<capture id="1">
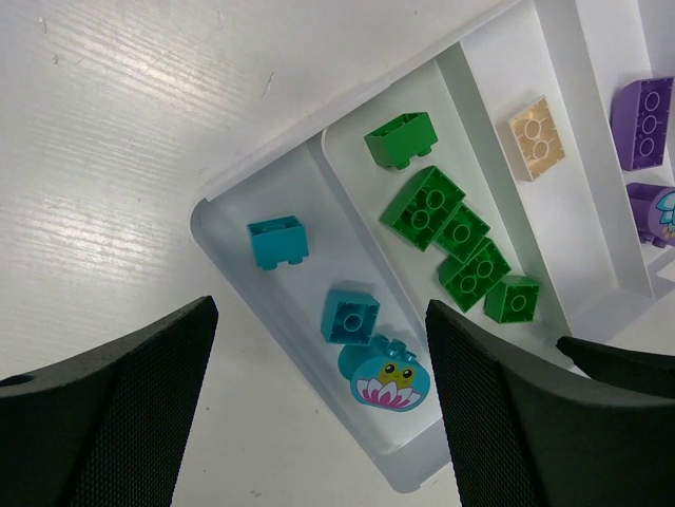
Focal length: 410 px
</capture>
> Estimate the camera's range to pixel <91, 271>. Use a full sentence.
From where the picture was taken, pixel <91, 271> is about 247 mm away.
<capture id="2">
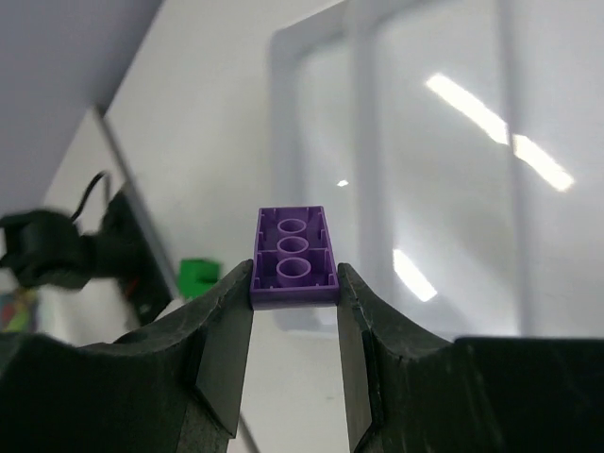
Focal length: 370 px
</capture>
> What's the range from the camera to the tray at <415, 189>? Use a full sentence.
The z-distance from the camera to the tray at <415, 189> is 286 mm.
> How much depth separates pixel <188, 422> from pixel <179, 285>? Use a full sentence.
The additional distance from the camera to pixel <179, 285>, beyond pixel <188, 422>, is 340 mm.
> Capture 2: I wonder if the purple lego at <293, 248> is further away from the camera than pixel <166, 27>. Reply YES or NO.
NO
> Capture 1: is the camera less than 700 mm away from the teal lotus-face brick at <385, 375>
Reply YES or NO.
YES
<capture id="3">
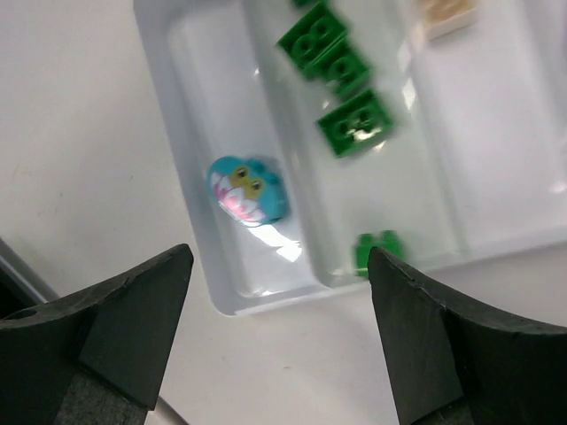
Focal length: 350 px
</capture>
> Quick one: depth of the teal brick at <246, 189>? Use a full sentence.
In this image, the depth of the teal brick at <246, 189> is roughly 263 mm.
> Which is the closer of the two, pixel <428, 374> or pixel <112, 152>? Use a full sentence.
Comparing pixel <428, 374> with pixel <112, 152>, the nearer to the camera is pixel <428, 374>.
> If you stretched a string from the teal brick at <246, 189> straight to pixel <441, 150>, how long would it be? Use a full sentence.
The actual distance between the teal brick at <246, 189> and pixel <441, 150> is close to 146 mm.
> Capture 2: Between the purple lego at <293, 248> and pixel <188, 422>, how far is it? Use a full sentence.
Pixel <188, 422> and the purple lego at <293, 248> are 96 mm apart.
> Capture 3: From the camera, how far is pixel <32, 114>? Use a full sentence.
From the lens, pixel <32, 114> is about 361 mm away.
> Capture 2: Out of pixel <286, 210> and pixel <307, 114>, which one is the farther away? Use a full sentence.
Measured from the camera, the farther of pixel <286, 210> and pixel <307, 114> is pixel <307, 114>.
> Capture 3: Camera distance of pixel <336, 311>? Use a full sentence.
The depth of pixel <336, 311> is 282 mm.
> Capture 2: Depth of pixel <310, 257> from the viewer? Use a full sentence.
The z-distance from the camera to pixel <310, 257> is 152 mm.
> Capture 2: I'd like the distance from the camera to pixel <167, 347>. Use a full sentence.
As far as I can tell, pixel <167, 347> is 66 mm from the camera.
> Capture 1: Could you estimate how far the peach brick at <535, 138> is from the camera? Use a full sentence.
Measured from the camera, the peach brick at <535, 138> is 280 mm away.
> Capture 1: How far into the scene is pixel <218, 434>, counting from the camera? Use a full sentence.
Along the camera's viewing axis, pixel <218, 434> is 302 mm out.
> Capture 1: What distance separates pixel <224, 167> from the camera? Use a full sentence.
Pixel <224, 167> lies at roughly 251 mm from the camera.
